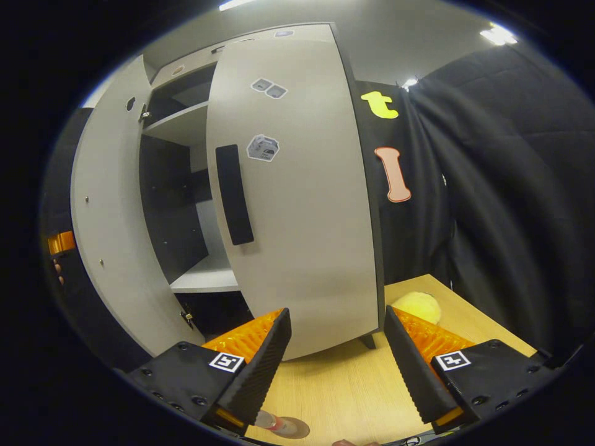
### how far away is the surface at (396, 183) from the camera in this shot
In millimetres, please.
795 millimetres, roughly.

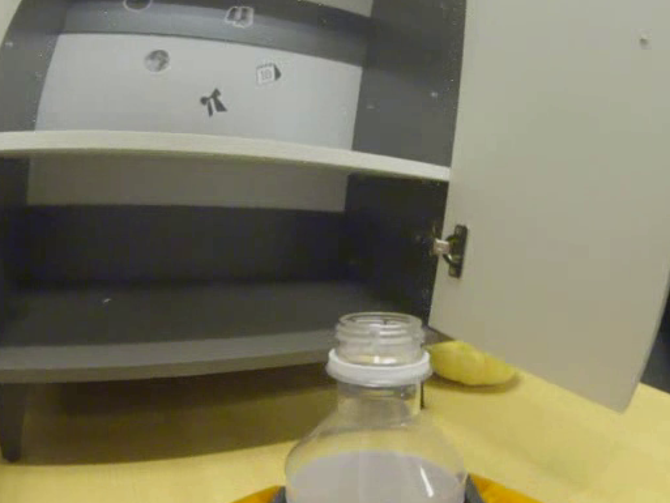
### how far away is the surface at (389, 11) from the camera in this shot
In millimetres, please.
608 millimetres, roughly.

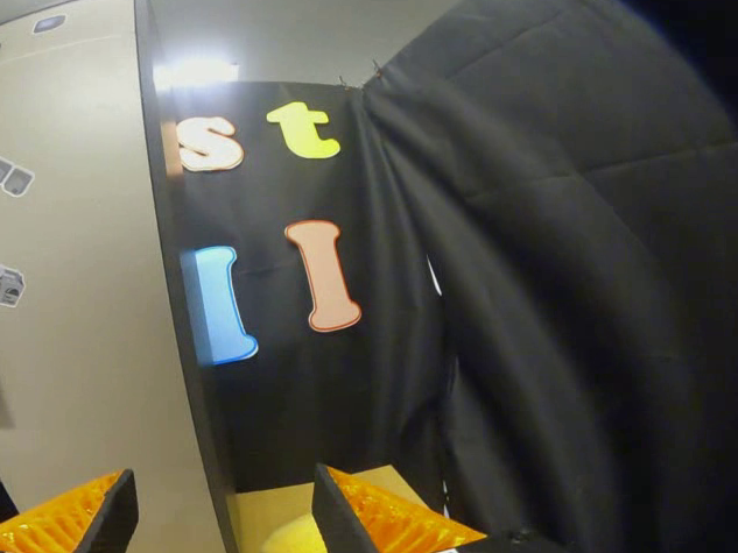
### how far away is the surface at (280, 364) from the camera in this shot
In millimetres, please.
807 millimetres, roughly.

